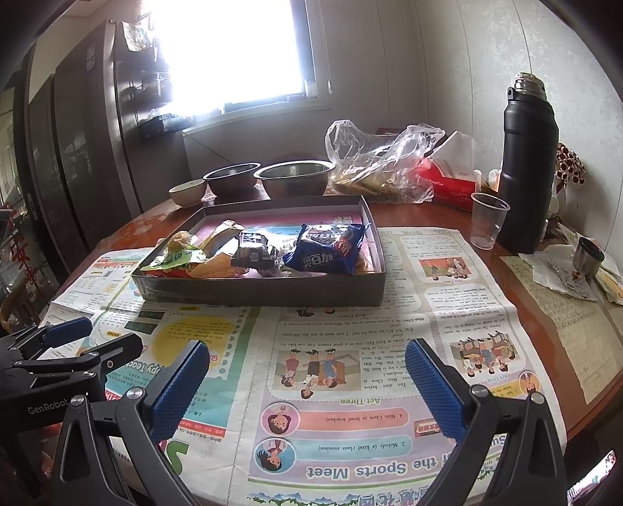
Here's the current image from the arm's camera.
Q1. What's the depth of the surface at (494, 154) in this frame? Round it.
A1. 68 cm.

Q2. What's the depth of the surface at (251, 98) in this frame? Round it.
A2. 117 cm.

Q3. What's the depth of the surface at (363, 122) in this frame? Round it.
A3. 119 cm.

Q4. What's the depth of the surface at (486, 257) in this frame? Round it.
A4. 28 cm.

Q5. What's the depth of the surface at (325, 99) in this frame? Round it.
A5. 111 cm.

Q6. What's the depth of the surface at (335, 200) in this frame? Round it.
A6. 40 cm.

